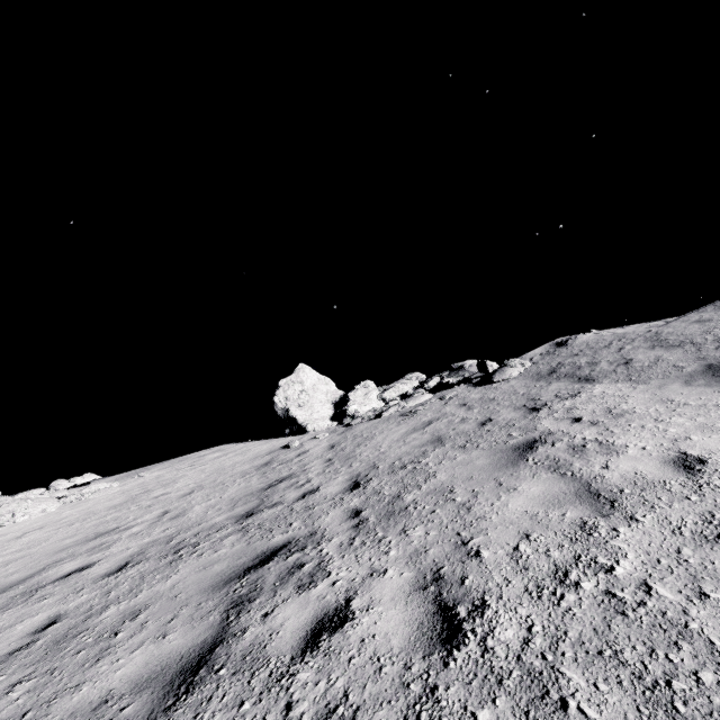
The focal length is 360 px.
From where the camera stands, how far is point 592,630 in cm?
229

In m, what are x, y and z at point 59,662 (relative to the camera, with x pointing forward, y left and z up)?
(3.69, 3.09, -3.10)

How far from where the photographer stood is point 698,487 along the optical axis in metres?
3.48

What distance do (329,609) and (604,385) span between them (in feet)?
25.0

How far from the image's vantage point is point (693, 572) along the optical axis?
2.52 metres

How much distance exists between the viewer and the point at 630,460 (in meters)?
4.36

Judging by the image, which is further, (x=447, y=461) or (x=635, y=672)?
(x=447, y=461)

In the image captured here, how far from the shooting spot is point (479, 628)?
258cm

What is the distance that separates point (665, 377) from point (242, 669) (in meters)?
8.52

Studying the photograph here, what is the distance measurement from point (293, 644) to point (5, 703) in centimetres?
279

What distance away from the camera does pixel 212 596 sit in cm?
412

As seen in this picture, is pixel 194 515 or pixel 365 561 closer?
pixel 365 561

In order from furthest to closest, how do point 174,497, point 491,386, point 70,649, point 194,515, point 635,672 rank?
1. point 491,386
2. point 174,497
3. point 194,515
4. point 70,649
5. point 635,672

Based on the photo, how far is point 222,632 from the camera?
3391mm

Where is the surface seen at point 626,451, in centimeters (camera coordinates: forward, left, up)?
(462, -342, -118)

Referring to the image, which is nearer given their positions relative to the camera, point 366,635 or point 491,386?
point 366,635

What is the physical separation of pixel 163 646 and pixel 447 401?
9.47 metres

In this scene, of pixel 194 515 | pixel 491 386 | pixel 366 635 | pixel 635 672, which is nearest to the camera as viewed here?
pixel 635 672

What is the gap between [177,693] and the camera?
2.78 meters

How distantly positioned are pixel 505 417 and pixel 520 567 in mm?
5148

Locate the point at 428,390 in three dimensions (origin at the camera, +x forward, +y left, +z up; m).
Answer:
(15.17, -2.87, -1.30)

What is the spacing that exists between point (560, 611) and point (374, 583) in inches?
65.1

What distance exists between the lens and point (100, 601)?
4914 mm
